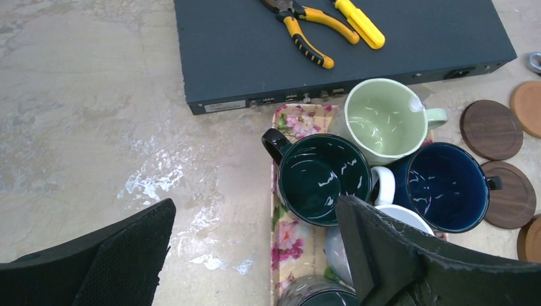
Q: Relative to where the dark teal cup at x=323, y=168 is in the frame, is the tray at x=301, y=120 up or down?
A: up
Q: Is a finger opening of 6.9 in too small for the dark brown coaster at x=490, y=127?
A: no
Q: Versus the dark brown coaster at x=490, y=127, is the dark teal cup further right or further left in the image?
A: left
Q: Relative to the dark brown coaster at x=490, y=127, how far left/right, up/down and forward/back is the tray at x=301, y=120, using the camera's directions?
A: 11 in to the left, 0 in up, 1 in back
